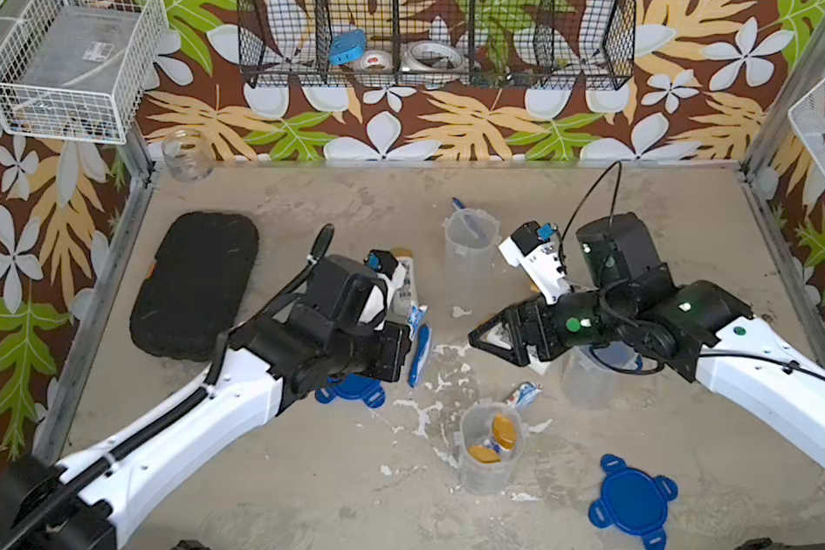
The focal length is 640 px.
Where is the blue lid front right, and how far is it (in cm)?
(635, 501), 84.0 cm
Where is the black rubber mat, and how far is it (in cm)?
(190, 298), 96.4 cm
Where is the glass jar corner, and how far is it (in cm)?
(189, 154), 124.0 cm
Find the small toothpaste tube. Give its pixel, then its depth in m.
(526, 393), 0.931 m
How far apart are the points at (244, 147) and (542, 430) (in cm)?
75.8
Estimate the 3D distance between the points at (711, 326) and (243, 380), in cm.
40.6
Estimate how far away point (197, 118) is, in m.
1.184
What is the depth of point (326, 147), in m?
1.255
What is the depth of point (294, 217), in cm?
116.2
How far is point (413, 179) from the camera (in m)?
1.220
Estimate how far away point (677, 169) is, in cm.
124.6
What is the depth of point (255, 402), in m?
0.545
